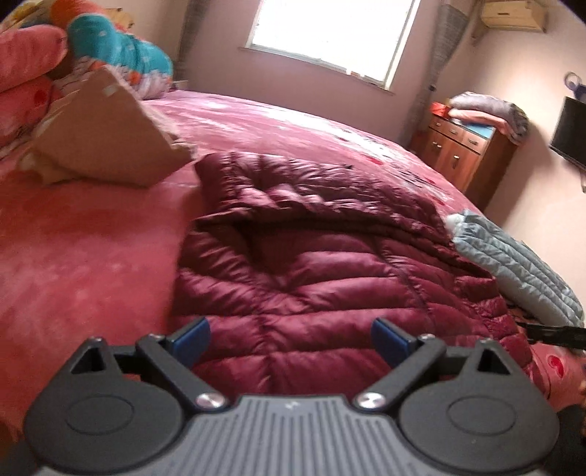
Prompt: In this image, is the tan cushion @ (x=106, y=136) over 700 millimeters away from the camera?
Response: no

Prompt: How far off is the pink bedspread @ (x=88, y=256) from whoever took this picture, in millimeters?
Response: about 235 millimeters

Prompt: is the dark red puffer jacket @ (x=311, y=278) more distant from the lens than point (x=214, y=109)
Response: no

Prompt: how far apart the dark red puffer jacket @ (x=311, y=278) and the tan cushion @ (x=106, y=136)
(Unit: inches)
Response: about 14.7 inches

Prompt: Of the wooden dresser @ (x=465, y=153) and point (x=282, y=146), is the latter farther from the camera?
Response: no

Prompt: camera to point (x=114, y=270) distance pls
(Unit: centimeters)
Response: about 23.5 centimeters

